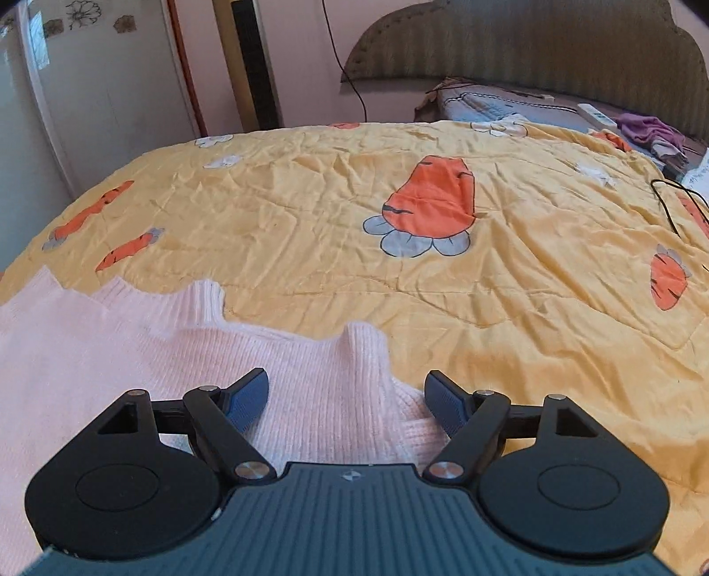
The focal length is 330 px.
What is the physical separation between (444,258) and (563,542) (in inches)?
9.00

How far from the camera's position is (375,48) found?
3.237 feet

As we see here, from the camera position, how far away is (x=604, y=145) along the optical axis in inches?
16.03

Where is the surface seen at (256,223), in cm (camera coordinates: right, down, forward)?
(-9.6, -7.7, 32.3)

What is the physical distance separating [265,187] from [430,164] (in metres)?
0.199

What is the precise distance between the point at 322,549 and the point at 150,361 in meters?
0.202

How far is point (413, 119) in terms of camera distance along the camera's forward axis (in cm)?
116.9

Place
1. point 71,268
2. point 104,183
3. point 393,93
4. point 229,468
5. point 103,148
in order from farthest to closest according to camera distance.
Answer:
point 393,93, point 103,148, point 104,183, point 71,268, point 229,468

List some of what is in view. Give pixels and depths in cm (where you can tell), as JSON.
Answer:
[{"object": "pale pink knitted garment", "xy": [133, 346], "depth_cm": 20.3}, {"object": "yellow carrot-print bedspread", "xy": [488, 288], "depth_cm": 21.7}, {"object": "padded headboard", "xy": [532, 49], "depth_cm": 82.6}, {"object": "black cable", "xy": [666, 210]}]

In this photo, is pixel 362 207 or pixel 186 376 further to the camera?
pixel 362 207

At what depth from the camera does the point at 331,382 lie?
0.162m

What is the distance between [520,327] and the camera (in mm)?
187

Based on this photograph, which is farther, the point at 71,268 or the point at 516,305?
the point at 71,268

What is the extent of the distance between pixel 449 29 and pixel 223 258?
1.209 metres

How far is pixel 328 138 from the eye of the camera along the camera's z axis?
49.2cm

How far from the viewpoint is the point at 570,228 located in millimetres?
252

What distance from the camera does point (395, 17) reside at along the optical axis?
34.52 inches

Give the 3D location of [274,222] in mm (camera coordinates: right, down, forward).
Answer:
(-77, -77, 320)
